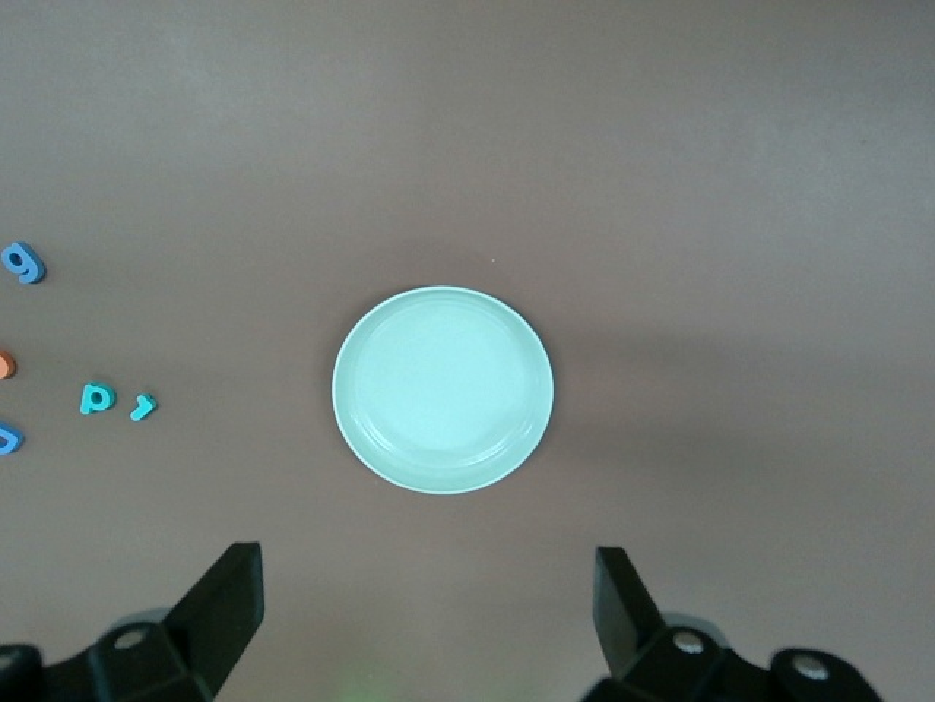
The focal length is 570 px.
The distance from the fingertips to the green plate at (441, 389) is thirty-seven centimetres.
